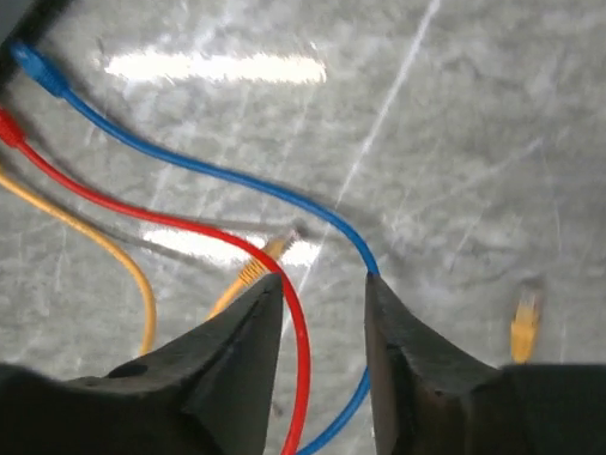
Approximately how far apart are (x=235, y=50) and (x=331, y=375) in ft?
0.673

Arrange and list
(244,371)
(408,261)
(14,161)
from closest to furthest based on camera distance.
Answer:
(244,371), (408,261), (14,161)

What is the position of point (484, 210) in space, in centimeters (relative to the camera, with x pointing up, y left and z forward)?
(1.0, -10.3, 26.0)

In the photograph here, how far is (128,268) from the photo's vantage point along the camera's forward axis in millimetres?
314

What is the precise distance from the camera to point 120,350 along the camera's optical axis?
329mm

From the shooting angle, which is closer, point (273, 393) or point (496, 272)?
point (273, 393)

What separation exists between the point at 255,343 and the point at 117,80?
0.809 ft

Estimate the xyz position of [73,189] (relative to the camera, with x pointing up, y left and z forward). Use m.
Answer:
(0.023, 0.142, 0.303)

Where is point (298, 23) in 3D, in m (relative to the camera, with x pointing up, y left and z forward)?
(0.112, 0.002, 0.260)

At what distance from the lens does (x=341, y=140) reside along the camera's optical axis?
26.8 cm

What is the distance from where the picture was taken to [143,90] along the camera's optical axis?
0.287 meters

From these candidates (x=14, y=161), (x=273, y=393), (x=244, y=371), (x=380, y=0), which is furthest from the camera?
(x=14, y=161)

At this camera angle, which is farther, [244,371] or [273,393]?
[273,393]

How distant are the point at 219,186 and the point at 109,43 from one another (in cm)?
10.5

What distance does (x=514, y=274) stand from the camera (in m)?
0.264

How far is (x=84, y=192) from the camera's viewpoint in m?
0.302

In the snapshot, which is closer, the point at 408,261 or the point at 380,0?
the point at 380,0

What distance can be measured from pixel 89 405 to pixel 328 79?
0.809 feet

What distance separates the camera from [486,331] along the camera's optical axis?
27.4 centimetres

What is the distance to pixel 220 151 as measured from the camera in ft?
0.933

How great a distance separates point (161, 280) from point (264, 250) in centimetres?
7.4

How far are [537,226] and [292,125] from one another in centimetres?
15.0

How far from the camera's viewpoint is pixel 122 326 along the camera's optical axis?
325 mm
